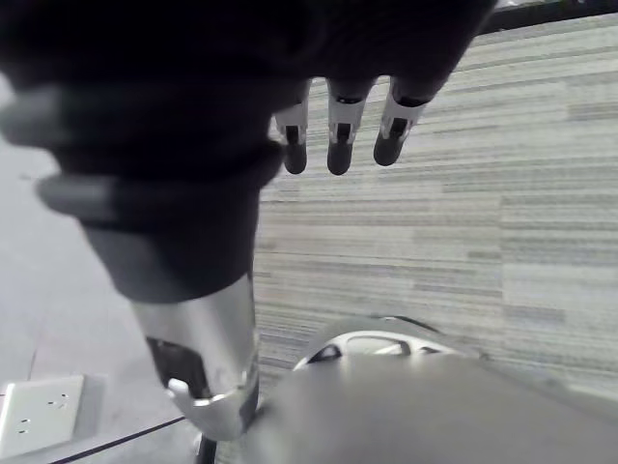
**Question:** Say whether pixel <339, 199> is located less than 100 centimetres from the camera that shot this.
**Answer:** Yes.

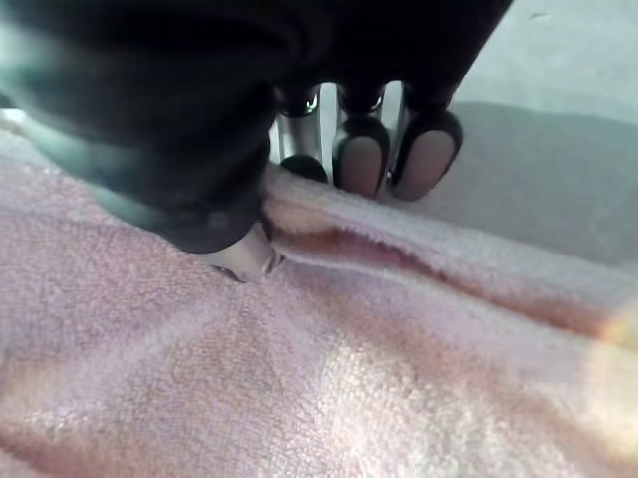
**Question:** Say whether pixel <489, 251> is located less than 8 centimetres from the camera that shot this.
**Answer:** No.

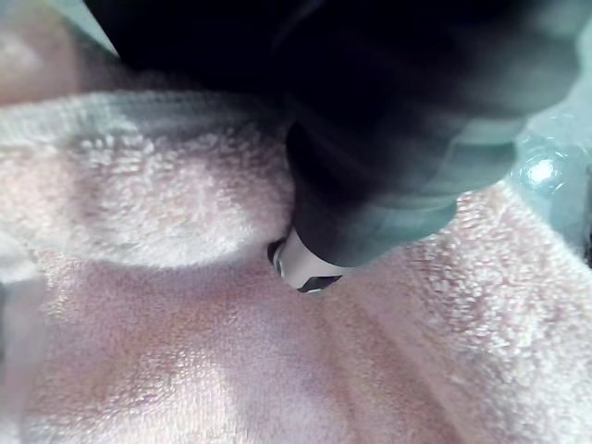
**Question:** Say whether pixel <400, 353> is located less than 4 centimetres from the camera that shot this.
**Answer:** No.

